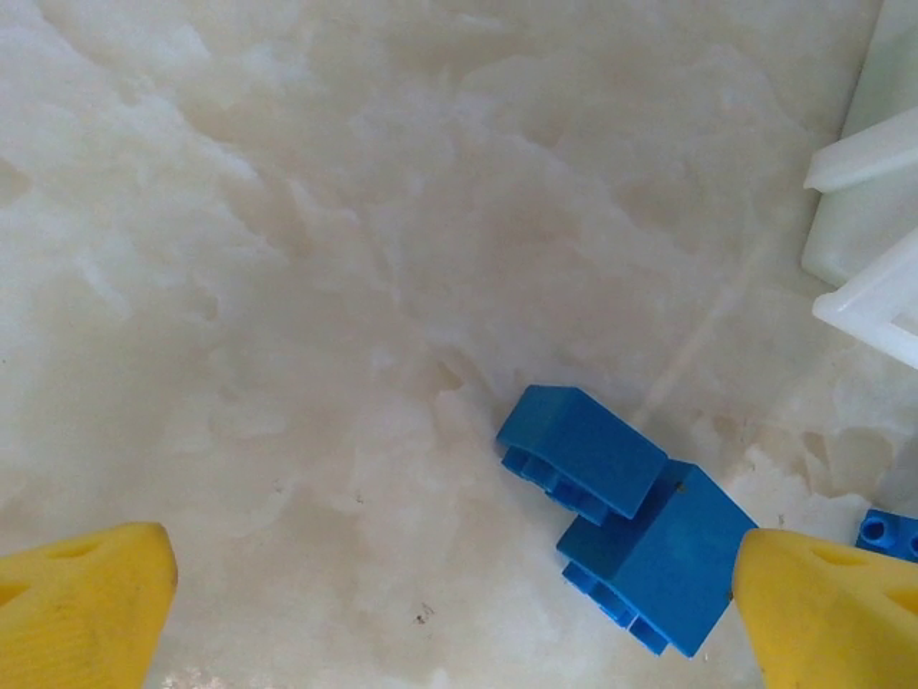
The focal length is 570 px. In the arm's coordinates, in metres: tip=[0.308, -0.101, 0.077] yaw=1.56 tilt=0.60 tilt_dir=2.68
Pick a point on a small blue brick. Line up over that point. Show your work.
Small blue brick: pixel (887, 534)
Going straight down, the gripper lands at: (386, 490)
Offset right in the picture ≈ 0.161 m
Offset up in the picture ≈ -0.018 m
Picture right, in the arm's axes = (cos(yaw), sin(yaw)) = (cos(1.56), sin(1.56)) = (0.011, 1.000)
Picture up, in the arm's axes = (-sin(yaw), cos(yaw)) = (-1.000, 0.011)
Move = offset right × picture right + offset up × picture up = 0.161 × (0.011, 1.000) + (-0.018) × (-1.000, 0.011) = (0.020, 0.161) m
New position = tip + move = (0.308, -0.101) + (0.020, 0.161) = (0.328, 0.060) m
Distance to move = √(0.020² + 0.161²) = 0.162 m
Already lined up (within 0.02 m)? 0.162 ≥ 0.02, so no
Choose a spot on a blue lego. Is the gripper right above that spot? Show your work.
Blue lego: pixel (568, 445)
Going straight down, the gripper lands at: (386, 490)
Offset right in the picture ≈ 0.038 m
Offset up in the picture ≈ 0.014 m
Picture right, in the arm's axes = (cos(yaw), sin(yaw)) = (cos(1.56), sin(1.56)) = (0.011, 1.000)
Picture up, in the arm's axes = (-sin(yaw), cos(yaw)) = (-1.000, 0.011)
Move = offset right × picture right + offset up × picture up = 0.038 × (0.011, 1.000) + 0.014 × (-1.000, 0.011) = (-0.014, 0.038) m
New position = tip + move = (0.308, -0.101) + (-0.014, 0.038) = (0.294, -0.063) m
Distance to move = √((-0.014)² + 0.038²) = 0.040 m
Lined up (within 0.02 m)? 0.040 ≥ 0.02, so no
